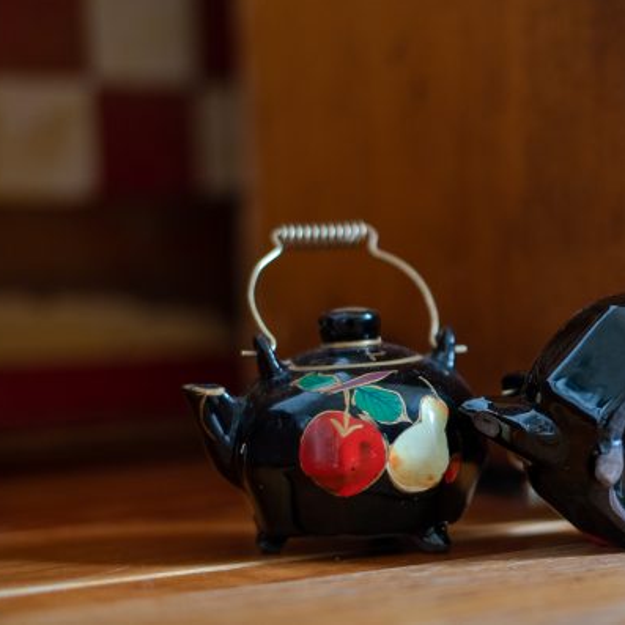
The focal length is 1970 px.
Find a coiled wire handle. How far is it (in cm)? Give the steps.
Position in the image: (334, 241)
Edge pixels: (268, 252), (421, 276)
Size in pixels = √((421 - 268)² + (276 - 252)²) = 155 px
Physical size ≈ 3.9 cm
Depth = focal length × physical size / size in pixels = 1970 × 3.9 / 155 = 49.6 cm
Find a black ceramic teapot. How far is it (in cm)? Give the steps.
Position in the image: (345, 421)
Edge pixels: (273, 235), (427, 550)
Size in pixels = √((427 - 273)² + (550 - 235)²) = 351 px
Physical size ≈ 8.2 cm
Depth = focal length × physical size / size in pixels = 1970 × 8.2 / 351 = 46.0 cm
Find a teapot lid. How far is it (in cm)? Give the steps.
Position in the image: (351, 343)
Edge pixels: (285, 361), (417, 353)
Size in pixels = √((417 - 285)² + (361 - 353)²) = 132 px
Physical size ≈ 3.2 cm
Depth = focal length × physical size / size in pixels = 1970 × 3.2 / 132 = 47.8 cm
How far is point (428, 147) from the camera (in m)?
0.603
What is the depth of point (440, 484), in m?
0.460
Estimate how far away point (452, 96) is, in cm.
58.9
